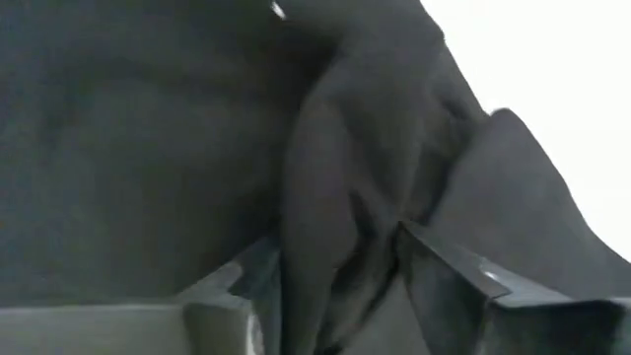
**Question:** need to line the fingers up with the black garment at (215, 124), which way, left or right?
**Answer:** Left

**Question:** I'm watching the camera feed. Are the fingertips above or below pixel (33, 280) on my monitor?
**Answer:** Above

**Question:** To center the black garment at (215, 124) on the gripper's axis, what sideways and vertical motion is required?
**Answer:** 5.0 centimeters left and 3.3 centimeters up

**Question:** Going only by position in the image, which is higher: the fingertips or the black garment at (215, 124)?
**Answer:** The black garment at (215, 124)

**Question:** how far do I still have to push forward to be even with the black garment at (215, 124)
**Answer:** About 2.7 centimeters

